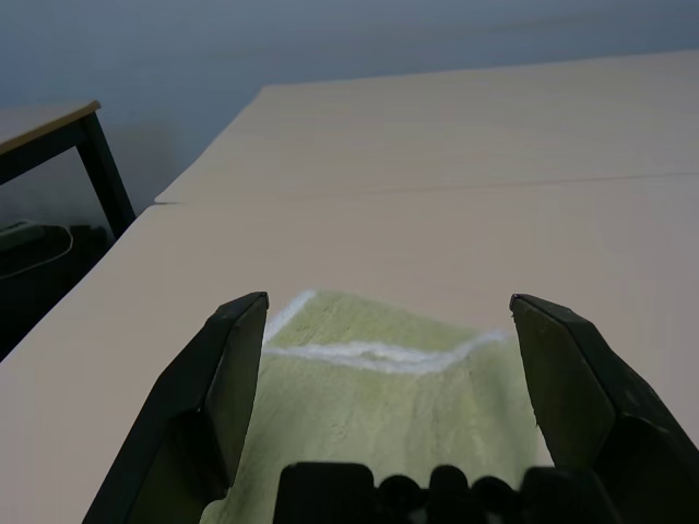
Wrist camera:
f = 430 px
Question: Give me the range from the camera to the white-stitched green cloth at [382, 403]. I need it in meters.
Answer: ~0.190 meters

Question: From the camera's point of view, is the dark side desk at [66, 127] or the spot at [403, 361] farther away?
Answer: The dark side desk at [66, 127]

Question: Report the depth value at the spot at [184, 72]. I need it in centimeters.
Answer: ~118.6 centimeters

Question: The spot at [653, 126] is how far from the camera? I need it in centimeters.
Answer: ~51.9 centimeters

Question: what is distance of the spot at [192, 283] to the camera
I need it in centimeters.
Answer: ~32.7 centimeters

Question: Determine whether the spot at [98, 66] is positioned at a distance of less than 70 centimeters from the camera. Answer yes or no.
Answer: No

